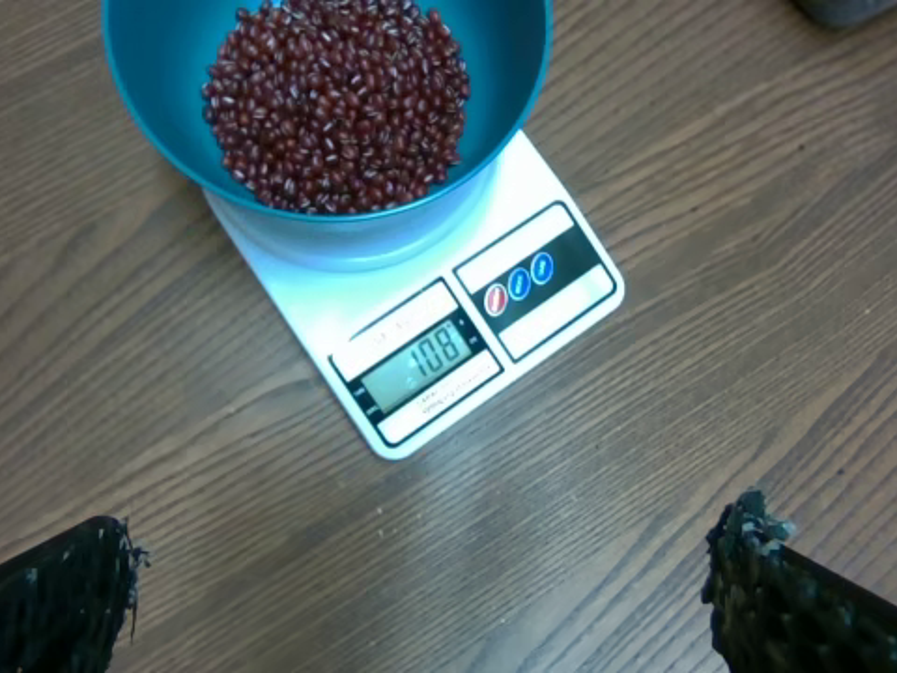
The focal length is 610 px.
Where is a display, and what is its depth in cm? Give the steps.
Position in the image: (436, 352)
Opposite edges: (372, 398), (460, 335)
Size in the image = sqrt((460 - 372)^2 + (398 - 335)^2) = 108 px
Actual size: about 5.2 cm
Depth = focal length * actual size / size in the image = 610 * 5.2 / 108 = 29.4 cm
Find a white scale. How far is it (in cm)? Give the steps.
Position in the image: (428, 301)
Opposite edges: (296, 332), (547, 166)
Size in the image = sqrt((547 - 296)^2 + (332 - 166)^2) = 301 px
Actual size: about 15.0 cm
Depth = focal length * actual size / size in the image = 610 * 15.0 / 301 = 30.4 cm
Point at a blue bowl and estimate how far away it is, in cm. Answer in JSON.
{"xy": [161, 34], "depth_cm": 24.6}
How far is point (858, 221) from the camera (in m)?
0.34
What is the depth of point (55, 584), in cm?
7.7
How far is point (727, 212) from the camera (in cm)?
33.5
